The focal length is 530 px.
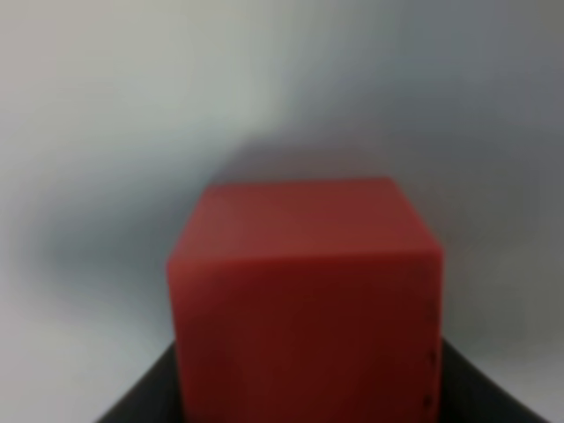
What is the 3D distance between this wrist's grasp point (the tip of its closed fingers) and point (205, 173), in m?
0.050

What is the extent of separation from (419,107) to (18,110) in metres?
0.099

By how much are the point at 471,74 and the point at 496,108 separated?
1.0 cm

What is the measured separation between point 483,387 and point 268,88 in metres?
0.079

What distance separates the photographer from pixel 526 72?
0.405 ft

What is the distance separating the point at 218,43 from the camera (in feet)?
0.410

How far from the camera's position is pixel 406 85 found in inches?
4.96

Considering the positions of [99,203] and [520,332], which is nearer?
[520,332]

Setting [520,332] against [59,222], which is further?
[59,222]

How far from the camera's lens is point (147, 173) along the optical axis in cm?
13.7

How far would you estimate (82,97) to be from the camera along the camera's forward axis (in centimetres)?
13.2

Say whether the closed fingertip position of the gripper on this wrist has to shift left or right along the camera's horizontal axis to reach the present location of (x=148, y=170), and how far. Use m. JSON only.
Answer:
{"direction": "left", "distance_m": 0.038}

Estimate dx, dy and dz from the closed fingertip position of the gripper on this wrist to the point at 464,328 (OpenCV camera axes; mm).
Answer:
(46, 0, 26)

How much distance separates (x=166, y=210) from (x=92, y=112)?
0.030 meters

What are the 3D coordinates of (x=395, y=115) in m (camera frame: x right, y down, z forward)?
(0.028, -0.024, 0.128)

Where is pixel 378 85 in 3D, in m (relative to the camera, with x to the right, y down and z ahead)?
(0.023, -0.031, 0.126)

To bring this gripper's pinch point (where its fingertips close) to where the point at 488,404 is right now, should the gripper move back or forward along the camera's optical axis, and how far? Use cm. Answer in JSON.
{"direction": "back", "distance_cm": 2.5}

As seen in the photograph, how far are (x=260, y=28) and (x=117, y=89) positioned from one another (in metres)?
0.038

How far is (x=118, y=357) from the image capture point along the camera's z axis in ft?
0.511

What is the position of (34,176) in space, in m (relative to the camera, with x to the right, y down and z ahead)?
(-0.064, -0.010, 0.140)

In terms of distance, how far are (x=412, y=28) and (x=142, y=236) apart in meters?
0.086

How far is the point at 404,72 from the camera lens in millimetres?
125

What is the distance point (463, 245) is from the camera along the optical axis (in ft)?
0.454

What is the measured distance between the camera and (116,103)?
0.131m
